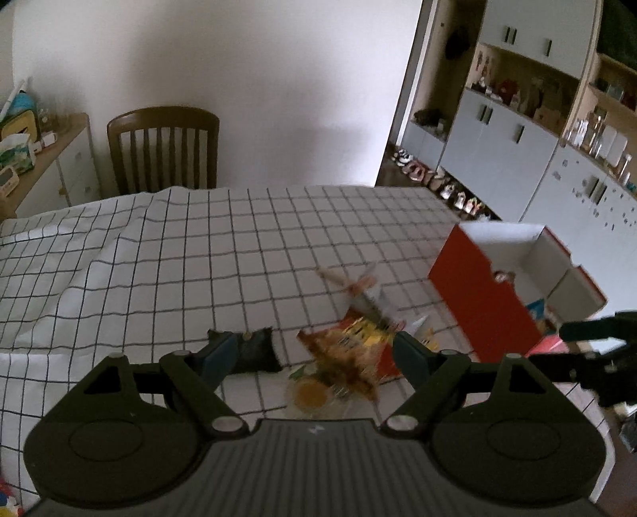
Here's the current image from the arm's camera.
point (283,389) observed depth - 28.9 cm.
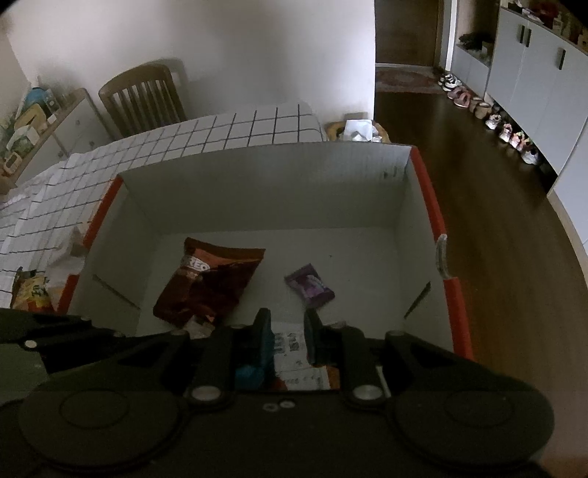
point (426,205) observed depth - 16.2 cm.
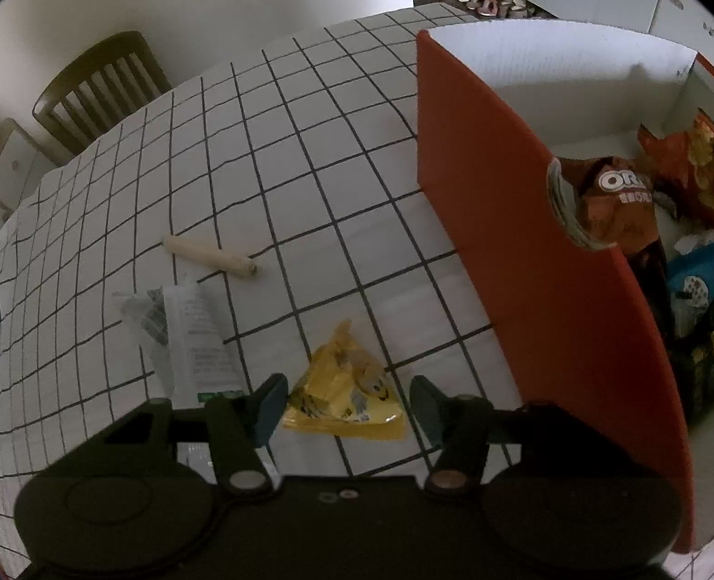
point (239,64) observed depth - 30.3 cm.
